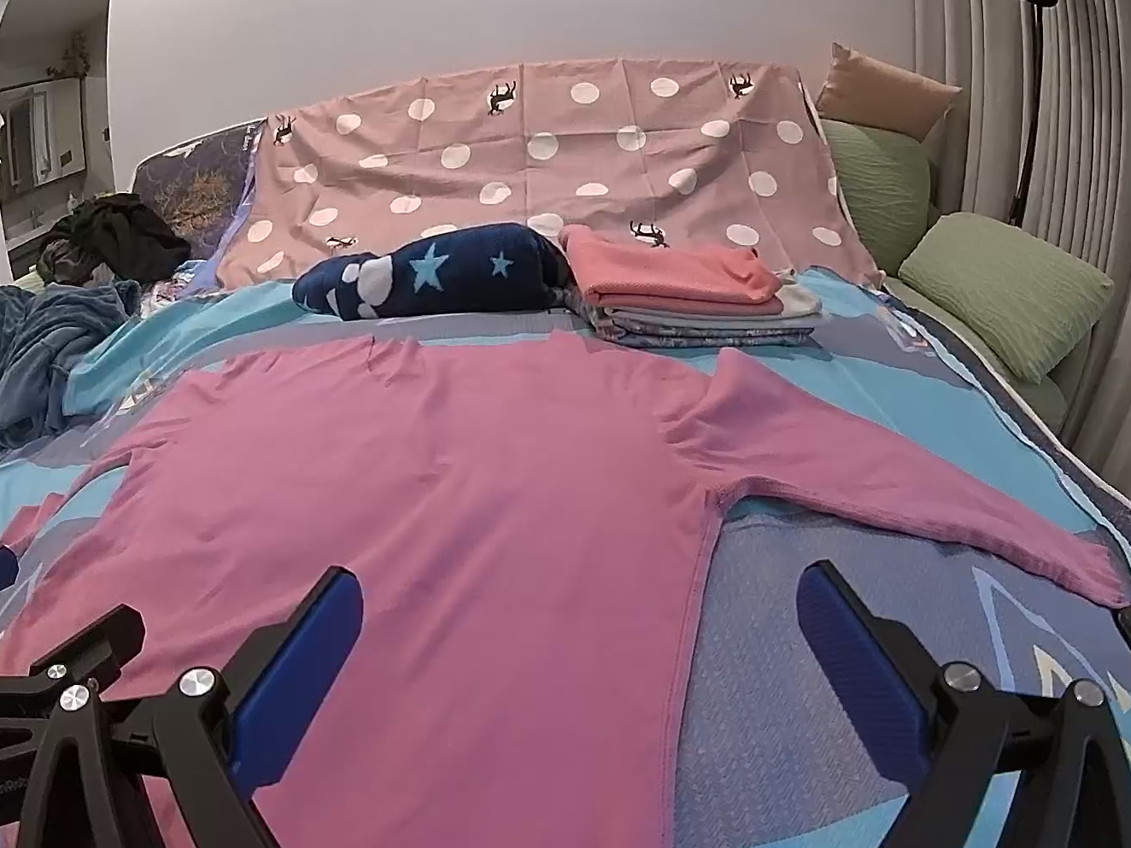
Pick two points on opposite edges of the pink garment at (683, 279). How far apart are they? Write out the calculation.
Real size ≈ 18.9 cm
Edge pixels: (570, 263), (775, 292)
Size in the image = √((775 − 570)² + (292 − 263)²) = 207 px
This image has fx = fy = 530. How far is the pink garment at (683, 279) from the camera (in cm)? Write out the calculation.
Depth = focal length × real size ÷ size in the image = 530 × 18.9 ÷ 207 = 48.4 cm
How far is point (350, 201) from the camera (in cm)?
103.3
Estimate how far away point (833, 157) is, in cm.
107.8
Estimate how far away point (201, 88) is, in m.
1.042
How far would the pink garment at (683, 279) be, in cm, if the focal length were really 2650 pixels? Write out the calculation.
Depth = focal length × real size ÷ size in the image = 2650 × 18.9 ÷ 207 = 242.0 cm
